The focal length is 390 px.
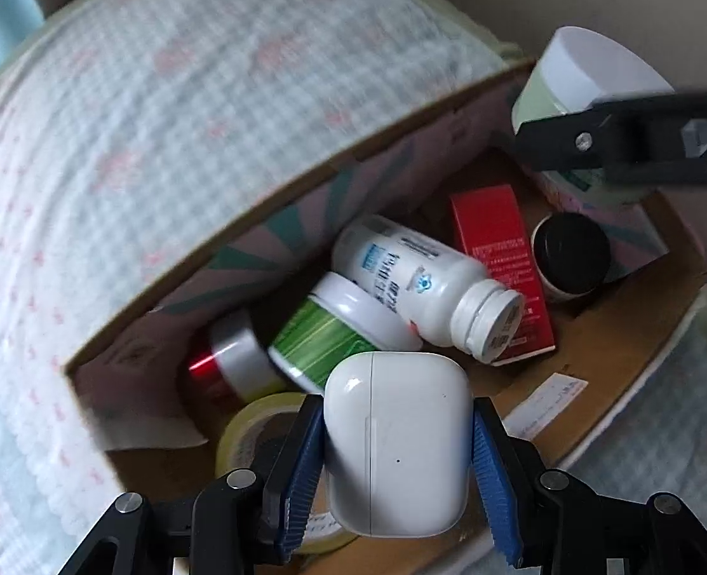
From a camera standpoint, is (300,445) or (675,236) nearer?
(300,445)

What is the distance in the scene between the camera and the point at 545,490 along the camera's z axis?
0.209ft

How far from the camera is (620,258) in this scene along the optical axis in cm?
21.2

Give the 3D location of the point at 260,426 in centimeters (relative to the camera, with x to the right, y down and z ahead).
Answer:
(-5.5, 7.8, 20.9)

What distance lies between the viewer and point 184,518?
68mm

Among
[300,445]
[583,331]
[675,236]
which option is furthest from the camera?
[583,331]

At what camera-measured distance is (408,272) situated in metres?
0.19

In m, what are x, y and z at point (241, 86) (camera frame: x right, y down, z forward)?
(-0.099, -0.171, 0.293)

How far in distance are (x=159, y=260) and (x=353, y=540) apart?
22.7cm

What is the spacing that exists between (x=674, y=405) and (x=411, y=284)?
0.811ft

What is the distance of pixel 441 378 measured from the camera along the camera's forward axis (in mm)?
99

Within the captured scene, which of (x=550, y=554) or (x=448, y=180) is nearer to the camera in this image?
(x=550, y=554)

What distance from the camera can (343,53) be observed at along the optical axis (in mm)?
297

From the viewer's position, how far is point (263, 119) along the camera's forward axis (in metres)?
0.28

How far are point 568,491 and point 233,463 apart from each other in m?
0.18

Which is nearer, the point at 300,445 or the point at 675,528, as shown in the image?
the point at 675,528

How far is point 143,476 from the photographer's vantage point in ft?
0.51

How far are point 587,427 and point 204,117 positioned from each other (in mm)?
337

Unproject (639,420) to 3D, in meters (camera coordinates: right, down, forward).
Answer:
(0.214, 0.099, 0.224)

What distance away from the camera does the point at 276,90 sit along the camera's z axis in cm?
29.1

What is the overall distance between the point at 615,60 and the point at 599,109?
0.182 feet

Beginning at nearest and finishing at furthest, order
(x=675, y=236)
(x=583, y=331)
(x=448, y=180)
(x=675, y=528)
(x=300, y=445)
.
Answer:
(x=675, y=528) → (x=300, y=445) → (x=675, y=236) → (x=583, y=331) → (x=448, y=180)

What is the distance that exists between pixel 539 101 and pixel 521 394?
15.7 cm
